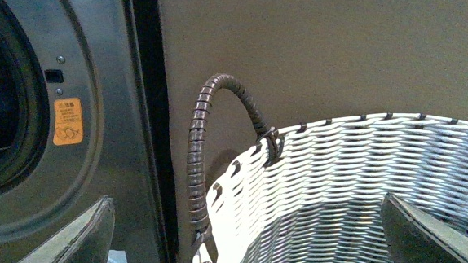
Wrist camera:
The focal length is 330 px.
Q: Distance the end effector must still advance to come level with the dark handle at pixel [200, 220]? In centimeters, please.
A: Approximately 7.4 cm.
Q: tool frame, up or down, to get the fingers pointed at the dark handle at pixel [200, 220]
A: Down.
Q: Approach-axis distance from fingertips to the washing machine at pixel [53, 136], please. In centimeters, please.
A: Approximately 26.9 cm.
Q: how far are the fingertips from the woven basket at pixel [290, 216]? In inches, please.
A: Approximately 12.6 in.
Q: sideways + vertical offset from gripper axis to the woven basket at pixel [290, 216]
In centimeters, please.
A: 8.5 cm right / 22.0 cm down.
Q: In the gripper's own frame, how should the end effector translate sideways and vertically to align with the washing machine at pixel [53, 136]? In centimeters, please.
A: 20.9 cm left / 13.9 cm down.
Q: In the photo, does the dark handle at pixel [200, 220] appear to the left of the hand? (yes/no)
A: Yes.
